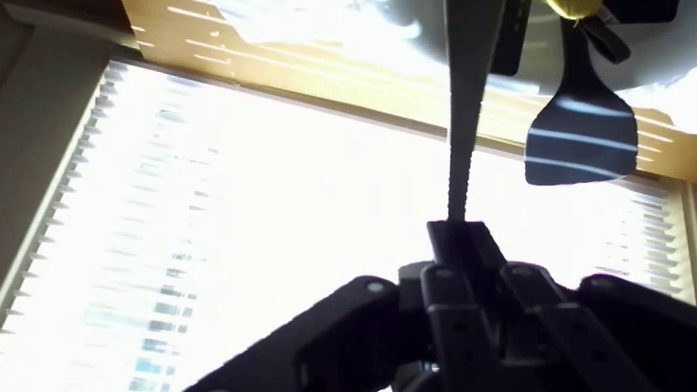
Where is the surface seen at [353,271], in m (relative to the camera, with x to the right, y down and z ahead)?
(0.007, 0.105, 0.683)

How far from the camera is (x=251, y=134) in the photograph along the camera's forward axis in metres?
0.708

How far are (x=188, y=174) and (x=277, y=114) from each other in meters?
0.150

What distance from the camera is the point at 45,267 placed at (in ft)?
2.029

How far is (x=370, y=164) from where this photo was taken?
2.392 feet

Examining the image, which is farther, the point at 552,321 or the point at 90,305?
the point at 90,305

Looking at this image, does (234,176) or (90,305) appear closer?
(90,305)

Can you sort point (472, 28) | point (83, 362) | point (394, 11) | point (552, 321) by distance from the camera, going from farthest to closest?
point (83, 362), point (394, 11), point (472, 28), point (552, 321)

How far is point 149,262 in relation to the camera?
0.638m

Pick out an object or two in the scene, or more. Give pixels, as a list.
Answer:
- handle (467, 62)

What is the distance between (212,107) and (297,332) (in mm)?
652

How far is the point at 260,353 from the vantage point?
0.319 feet

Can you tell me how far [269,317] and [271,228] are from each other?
0.388 feet

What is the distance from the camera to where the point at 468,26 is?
13.6 cm

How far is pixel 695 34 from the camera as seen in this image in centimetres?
31.7

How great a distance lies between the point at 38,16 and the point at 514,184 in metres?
0.719

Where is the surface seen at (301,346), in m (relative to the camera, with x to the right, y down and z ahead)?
(-0.009, 0.030, 0.098)

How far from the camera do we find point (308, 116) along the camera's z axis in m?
0.727
